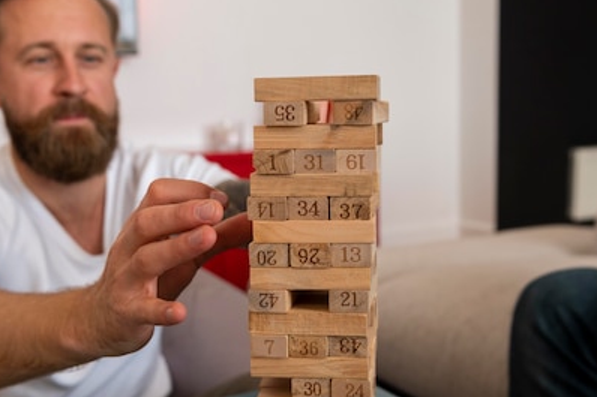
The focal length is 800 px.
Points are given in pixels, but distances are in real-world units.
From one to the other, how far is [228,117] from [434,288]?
4.93 feet

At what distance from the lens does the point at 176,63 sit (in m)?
3.01

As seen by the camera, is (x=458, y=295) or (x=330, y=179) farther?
(x=458, y=295)

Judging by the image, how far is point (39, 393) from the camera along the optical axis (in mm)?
1145

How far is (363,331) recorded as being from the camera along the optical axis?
640 millimetres

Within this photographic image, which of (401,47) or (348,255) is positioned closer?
(348,255)

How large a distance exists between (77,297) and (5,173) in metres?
0.54

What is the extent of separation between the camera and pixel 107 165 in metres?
1.27

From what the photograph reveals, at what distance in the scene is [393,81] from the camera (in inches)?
136

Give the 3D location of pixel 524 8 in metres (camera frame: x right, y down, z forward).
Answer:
(0.98, -0.82, 3.52)

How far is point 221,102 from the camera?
3.09 metres

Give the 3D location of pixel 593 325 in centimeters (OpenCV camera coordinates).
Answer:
(42, 18, 115)

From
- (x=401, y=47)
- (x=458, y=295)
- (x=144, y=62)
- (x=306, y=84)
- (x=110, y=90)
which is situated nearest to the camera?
(x=306, y=84)

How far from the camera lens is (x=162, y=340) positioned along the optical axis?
149 cm

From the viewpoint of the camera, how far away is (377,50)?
3.36 meters

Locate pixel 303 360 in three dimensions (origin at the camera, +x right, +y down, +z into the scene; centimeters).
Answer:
(0, 13, 65)

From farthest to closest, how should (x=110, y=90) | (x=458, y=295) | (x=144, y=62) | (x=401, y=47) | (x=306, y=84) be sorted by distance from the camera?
(x=401, y=47) → (x=144, y=62) → (x=458, y=295) → (x=110, y=90) → (x=306, y=84)

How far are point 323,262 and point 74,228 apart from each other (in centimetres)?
70

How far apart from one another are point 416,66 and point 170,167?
2.50 metres

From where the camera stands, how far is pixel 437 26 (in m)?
3.64

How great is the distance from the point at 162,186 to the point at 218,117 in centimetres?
241

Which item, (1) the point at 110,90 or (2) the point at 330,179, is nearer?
(2) the point at 330,179

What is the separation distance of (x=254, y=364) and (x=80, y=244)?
64cm
